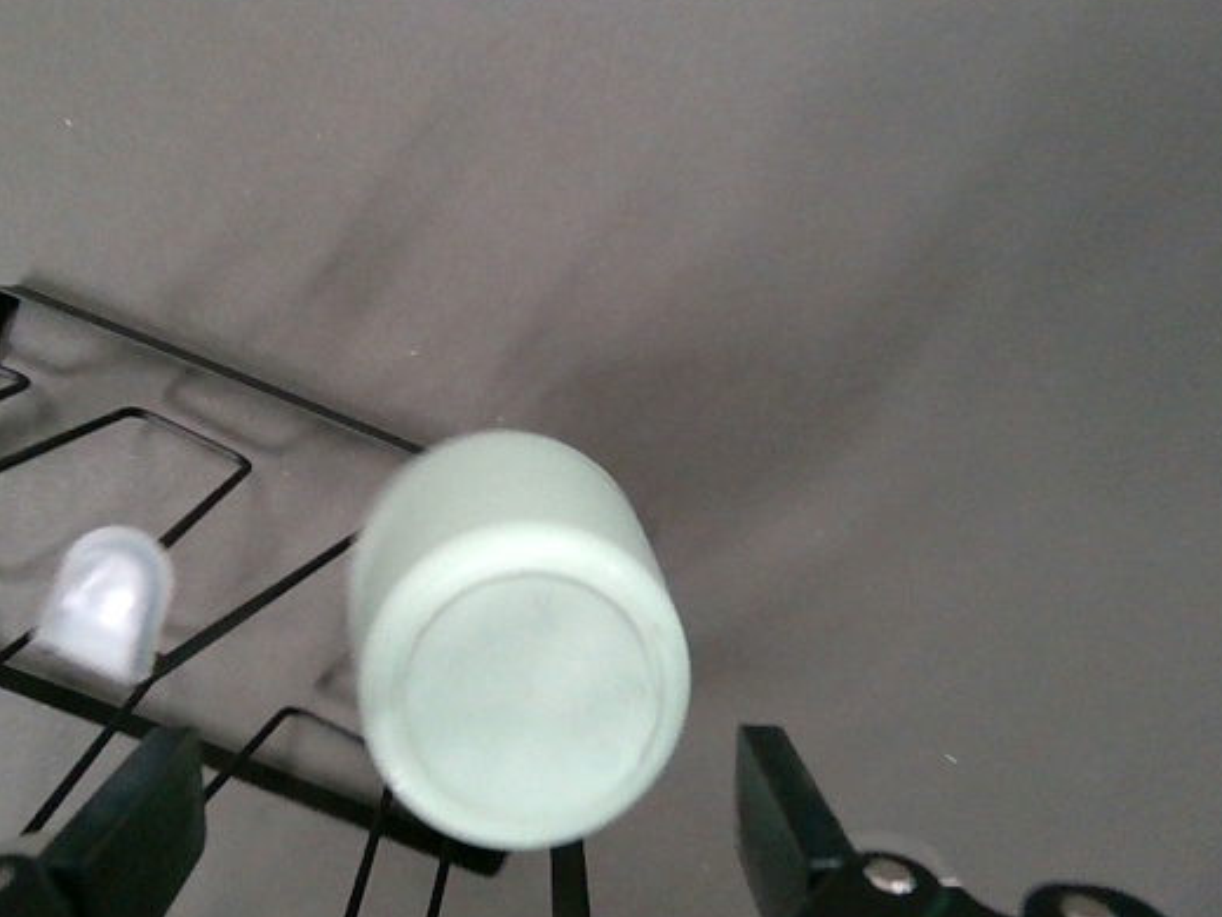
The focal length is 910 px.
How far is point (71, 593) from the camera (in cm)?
15.3
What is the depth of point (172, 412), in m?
0.30
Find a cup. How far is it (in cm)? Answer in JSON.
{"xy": [518, 633], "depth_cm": 14.8}
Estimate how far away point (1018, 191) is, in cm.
29.4
